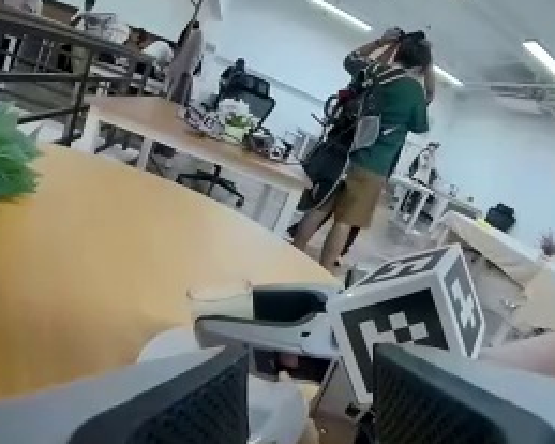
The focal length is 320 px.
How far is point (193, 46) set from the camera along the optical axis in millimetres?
2379

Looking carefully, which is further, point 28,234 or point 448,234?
point 448,234

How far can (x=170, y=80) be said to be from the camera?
2446 mm

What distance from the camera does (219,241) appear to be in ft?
1.860

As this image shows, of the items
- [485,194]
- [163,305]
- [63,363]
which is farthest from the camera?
[485,194]

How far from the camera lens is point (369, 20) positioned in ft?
16.342

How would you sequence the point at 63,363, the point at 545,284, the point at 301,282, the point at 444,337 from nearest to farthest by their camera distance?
1. the point at 444,337
2. the point at 63,363
3. the point at 301,282
4. the point at 545,284

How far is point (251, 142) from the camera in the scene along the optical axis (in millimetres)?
1489

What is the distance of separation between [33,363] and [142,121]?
1.182 meters

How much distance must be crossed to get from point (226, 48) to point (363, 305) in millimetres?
6039

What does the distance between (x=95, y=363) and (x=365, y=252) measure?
3242 millimetres

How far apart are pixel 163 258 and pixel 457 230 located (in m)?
3.034

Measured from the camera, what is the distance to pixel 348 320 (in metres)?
0.172

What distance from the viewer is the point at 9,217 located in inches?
13.97

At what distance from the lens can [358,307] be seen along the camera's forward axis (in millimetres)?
168

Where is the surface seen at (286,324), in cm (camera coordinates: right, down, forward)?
(0.5, 7.4, 22.8)

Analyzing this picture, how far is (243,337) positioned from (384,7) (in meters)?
6.046

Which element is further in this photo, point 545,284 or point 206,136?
point 545,284

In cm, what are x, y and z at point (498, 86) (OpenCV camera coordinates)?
(387.2, -234.1, 463.0)

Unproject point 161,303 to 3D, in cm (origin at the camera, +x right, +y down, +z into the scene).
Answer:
(-13.2, 9.4, 36.2)

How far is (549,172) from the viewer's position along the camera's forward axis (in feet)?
13.597

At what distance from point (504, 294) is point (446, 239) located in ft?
2.594

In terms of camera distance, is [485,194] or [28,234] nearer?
[28,234]
